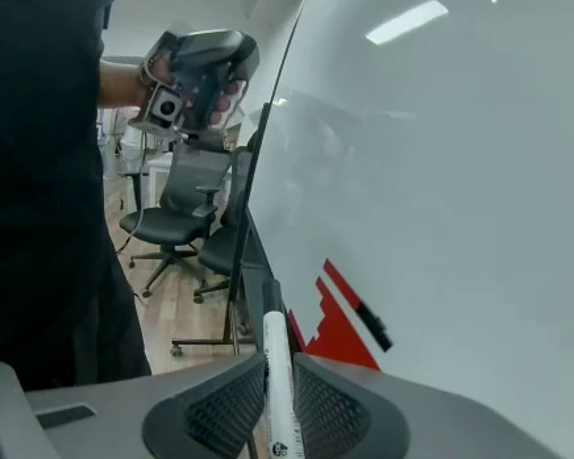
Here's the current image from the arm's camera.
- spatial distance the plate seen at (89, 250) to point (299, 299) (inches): not visible
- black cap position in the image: (271, 295)
